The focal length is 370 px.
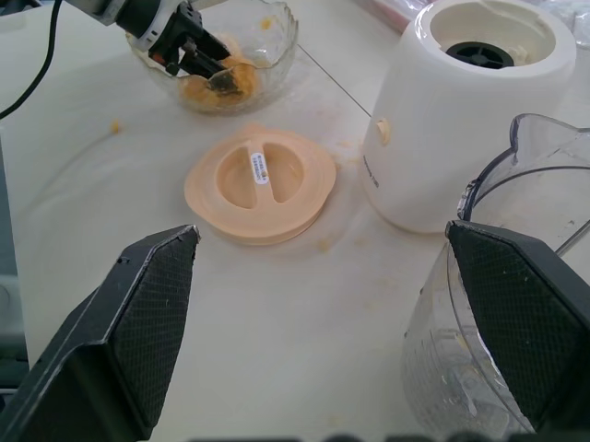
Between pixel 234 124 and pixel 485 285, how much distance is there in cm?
36.9

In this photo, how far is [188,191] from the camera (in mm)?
334

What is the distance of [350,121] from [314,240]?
0.165m

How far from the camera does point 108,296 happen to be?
63 mm

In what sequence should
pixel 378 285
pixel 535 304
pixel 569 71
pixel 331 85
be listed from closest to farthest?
pixel 535 304 → pixel 569 71 → pixel 378 285 → pixel 331 85

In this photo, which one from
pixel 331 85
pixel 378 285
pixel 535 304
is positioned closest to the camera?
pixel 535 304

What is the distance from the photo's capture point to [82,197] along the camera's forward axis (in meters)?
0.364

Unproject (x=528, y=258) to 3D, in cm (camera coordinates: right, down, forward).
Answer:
(4.7, 0.7, 7.1)

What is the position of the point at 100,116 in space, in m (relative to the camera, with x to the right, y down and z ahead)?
(-0.225, -0.124, 0.429)

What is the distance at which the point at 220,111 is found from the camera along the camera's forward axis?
41.5 cm

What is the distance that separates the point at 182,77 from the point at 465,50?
26.9 centimetres

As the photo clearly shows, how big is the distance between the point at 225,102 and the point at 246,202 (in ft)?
0.424

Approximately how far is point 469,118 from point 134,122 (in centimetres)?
35.7

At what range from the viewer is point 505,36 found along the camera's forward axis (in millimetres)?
245

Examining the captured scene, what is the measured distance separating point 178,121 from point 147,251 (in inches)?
14.96

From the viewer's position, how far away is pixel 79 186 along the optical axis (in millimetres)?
373

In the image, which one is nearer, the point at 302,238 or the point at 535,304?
the point at 535,304

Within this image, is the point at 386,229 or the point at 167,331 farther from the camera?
the point at 386,229

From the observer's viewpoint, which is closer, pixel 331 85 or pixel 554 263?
pixel 554 263

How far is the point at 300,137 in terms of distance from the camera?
352 millimetres

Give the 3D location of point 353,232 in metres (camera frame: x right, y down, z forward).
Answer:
(0.058, 0.011, 0.333)

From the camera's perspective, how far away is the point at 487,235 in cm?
8.3

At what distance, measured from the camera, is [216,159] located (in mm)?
339
